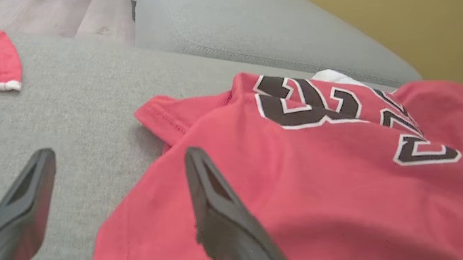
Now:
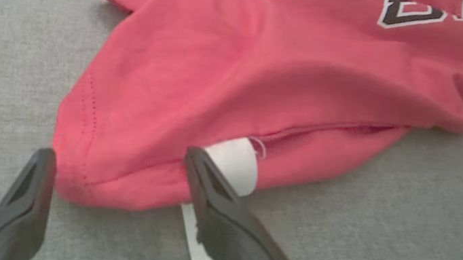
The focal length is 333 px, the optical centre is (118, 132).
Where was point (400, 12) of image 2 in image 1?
[415, 151]
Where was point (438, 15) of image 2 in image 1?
[453, 155]
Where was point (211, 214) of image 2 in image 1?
on the gripper
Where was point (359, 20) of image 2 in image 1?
[375, 156]
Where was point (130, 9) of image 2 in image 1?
[164, 141]
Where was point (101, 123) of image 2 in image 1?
[134, 257]
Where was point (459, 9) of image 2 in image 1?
out of view
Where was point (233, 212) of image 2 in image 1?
on the gripper
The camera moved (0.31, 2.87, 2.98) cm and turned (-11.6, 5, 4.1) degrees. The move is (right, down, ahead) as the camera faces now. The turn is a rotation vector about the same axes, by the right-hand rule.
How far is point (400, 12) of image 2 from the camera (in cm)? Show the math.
Same point in image 1: (415, 151)
Lens distortion: too large to triangulate
Depth: about 20.0 cm
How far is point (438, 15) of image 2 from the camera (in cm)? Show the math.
Same point in image 1: (453, 155)
Lens distortion: too large to triangulate
Depth: about 19.7 cm
